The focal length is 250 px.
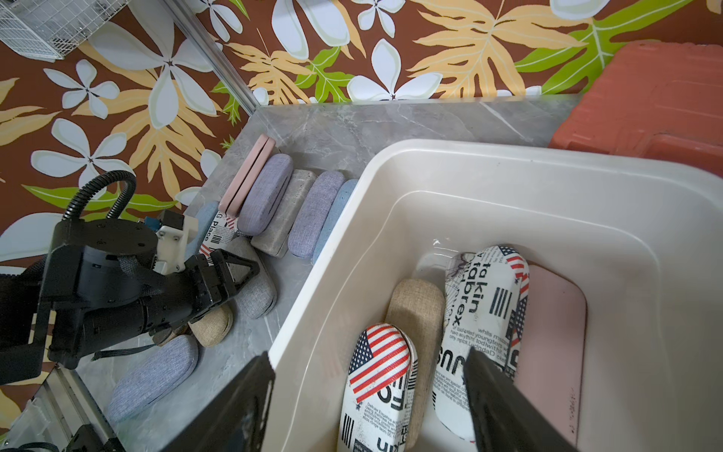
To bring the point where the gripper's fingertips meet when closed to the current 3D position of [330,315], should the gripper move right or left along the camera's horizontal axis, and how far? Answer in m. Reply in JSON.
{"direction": "left", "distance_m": 0.025}

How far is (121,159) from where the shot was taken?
563 millimetres

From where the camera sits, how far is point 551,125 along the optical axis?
0.384 m

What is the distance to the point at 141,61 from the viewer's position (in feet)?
1.844

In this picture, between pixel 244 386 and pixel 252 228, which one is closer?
pixel 244 386

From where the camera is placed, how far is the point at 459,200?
24.5cm

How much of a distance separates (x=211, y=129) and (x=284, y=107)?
21.9 centimetres

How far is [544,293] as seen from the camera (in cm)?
24.6

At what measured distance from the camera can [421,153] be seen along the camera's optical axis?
22.1 cm

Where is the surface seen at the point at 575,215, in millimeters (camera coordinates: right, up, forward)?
(165, 7, 194)

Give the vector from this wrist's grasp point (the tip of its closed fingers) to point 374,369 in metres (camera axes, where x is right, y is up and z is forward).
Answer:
(0.013, -0.076, 0.144)

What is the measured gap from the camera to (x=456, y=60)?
45.4 cm

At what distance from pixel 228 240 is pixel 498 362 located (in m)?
0.475

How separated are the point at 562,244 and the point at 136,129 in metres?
0.802

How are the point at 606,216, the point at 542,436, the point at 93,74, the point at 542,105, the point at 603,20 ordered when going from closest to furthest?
the point at 542,436, the point at 606,216, the point at 603,20, the point at 542,105, the point at 93,74

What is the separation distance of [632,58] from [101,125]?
90.9 cm

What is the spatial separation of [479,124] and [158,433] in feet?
2.231

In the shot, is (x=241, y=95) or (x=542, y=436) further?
(x=241, y=95)

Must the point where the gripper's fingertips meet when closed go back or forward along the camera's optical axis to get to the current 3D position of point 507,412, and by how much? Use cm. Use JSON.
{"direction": "back", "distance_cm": 2.4}

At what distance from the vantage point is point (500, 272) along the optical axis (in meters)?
0.230

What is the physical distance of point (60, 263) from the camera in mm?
204

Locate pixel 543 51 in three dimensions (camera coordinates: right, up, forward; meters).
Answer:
(0.282, 0.249, 0.390)

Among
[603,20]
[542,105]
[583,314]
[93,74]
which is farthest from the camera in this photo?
[93,74]

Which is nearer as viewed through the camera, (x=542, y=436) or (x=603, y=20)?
(x=542, y=436)

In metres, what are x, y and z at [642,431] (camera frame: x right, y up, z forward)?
(0.168, -0.114, 0.150)

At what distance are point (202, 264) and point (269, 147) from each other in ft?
0.835

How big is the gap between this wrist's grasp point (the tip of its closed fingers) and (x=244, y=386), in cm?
4.0
